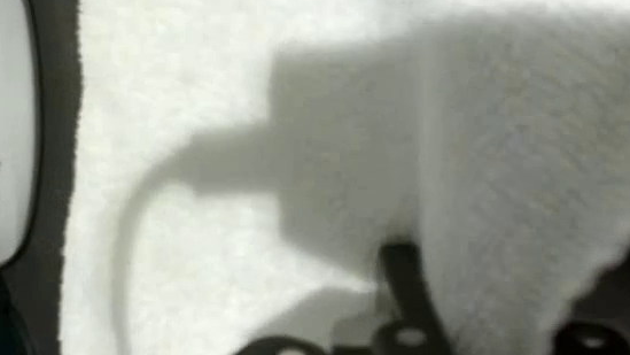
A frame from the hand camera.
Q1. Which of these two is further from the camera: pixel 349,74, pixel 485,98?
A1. Pixel 349,74.

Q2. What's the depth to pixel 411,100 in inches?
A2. 6.5in.

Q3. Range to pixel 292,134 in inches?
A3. 7.2in.

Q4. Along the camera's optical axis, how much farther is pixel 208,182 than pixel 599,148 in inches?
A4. 2.5in.

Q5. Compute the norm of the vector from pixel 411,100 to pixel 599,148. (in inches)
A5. 1.6in.

